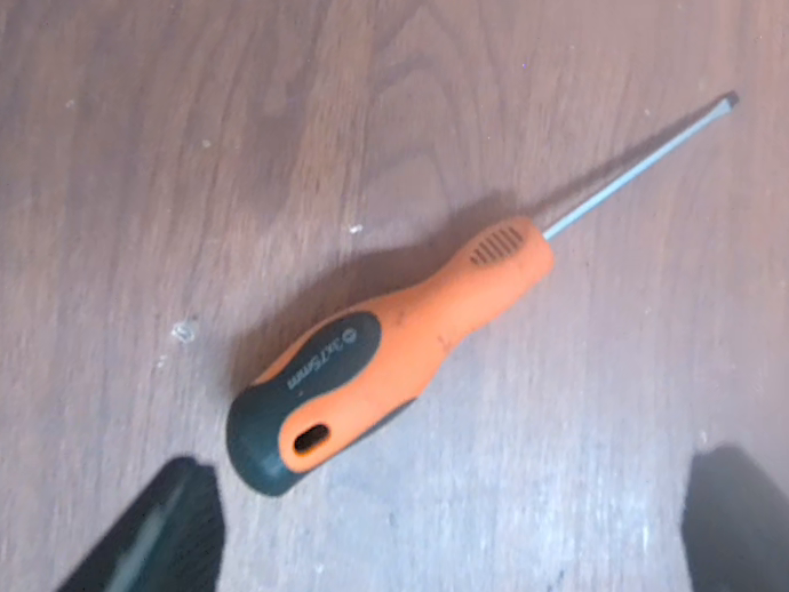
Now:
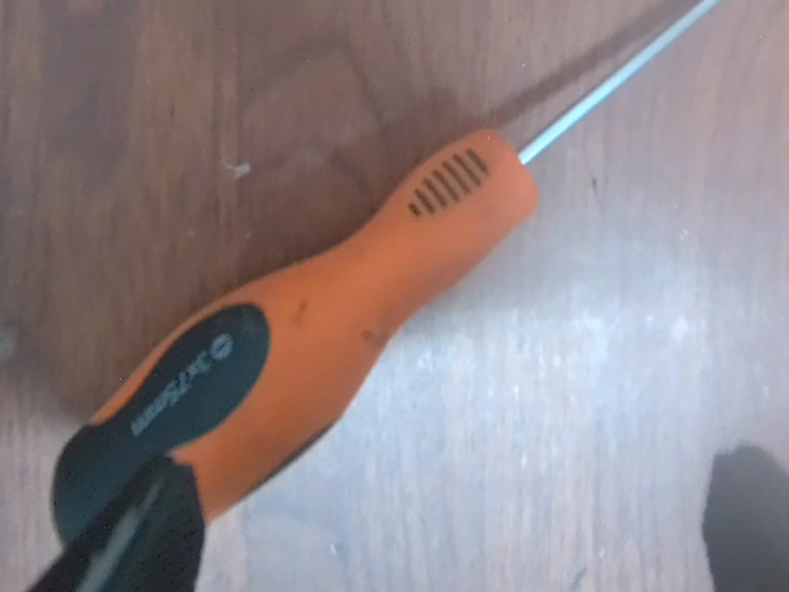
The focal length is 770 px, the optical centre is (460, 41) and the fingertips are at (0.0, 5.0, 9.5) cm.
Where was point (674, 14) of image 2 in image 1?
[645, 151]
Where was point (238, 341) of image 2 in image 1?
[360, 333]
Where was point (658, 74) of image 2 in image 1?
[634, 191]
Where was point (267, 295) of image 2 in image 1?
[377, 307]
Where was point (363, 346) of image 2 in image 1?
[438, 348]
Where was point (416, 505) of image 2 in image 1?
[449, 495]
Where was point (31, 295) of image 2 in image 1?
[211, 300]
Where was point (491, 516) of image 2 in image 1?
[502, 512]
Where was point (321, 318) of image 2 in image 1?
[412, 325]
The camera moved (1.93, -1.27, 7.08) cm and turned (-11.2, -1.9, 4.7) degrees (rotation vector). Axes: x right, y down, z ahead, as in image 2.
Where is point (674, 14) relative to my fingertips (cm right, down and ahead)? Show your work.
In image 1: (645, 151)
Lens distortion: small, but non-square pixels can throw off triangulation
Depth ≈ 14.5 cm
Right of the camera = (x - centre x) · depth / focal length = (674 - 460) · 14.5 / 770 = 4.0 cm
Down from the camera = (y - centre y) · depth / focal length = (14 - 41) · 14.5 / 770 = -0.5 cm
From the fingertips = (right, down, depth) - fingertips = (4.0, -0.5, 14.5) - (0.0, 5.0, 9.5) = (4.0, -5.5, 5.0) cm
Between the fingers? no
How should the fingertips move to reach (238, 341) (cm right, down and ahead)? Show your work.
In image 1: (360, 333)
Lens distortion: small
Corrected for the turn = (360, 333) rotated by (11.2, 1.9, -4.7) degrees = (407, 176)
Disparity in x = 407 - 238 = 169 px
Pixels from centre = 407 - 460 = -53 px
Depth = (focal length · move right - pixels from centre · move ahead) / disparity = (770 · 1.93 - (-53) · 7.08) / 169 = (1486.1 - (-375.24)) / 169 = 1861.34 / 169 = 11.0 cm
Right of the camera ≈ -3.2 cm
Down from the camera ≈ 4.0 cm
From the fingertips = (right, down, depth) - fingertips = (-3.2, 4.0, 11.0) - (0.0, 5.0, 9.5) = (-3.2, -1.0, 1.5) cm
Between the fingers? no
